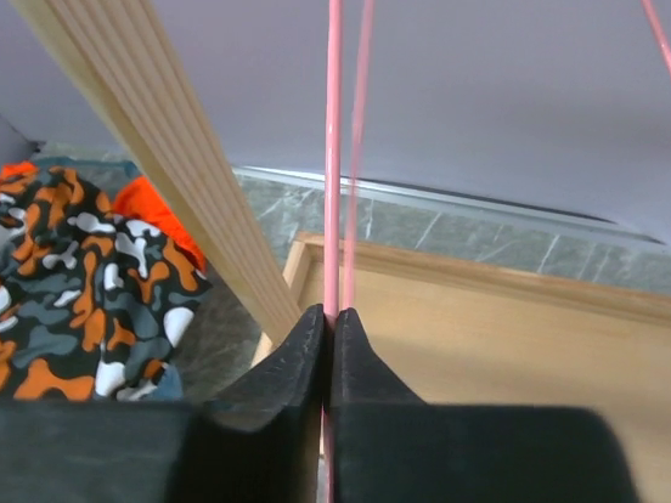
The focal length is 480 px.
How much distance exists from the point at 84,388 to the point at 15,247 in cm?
17.0

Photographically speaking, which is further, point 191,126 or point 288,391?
point 191,126

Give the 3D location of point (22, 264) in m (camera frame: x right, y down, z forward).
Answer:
(-0.309, 0.013, 0.475)

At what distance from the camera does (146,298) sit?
1.516 ft

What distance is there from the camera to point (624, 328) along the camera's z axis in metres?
0.53

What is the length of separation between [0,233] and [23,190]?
0.06 metres

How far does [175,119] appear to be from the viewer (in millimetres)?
236

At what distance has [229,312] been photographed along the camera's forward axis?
59.5 cm

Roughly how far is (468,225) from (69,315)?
464mm

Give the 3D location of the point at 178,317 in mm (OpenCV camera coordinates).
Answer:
(-149, 63, 455)

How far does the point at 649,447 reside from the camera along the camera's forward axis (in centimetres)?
46.9

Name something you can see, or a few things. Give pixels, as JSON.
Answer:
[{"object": "hanger", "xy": [334, 151]}]

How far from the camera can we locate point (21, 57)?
60.5 cm

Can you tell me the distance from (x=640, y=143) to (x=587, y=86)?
97 millimetres

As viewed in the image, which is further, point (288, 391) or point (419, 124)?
point (419, 124)

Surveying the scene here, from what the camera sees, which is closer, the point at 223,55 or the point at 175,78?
the point at 175,78

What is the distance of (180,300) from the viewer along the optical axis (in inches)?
18.17

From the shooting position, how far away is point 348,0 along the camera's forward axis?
43.3cm
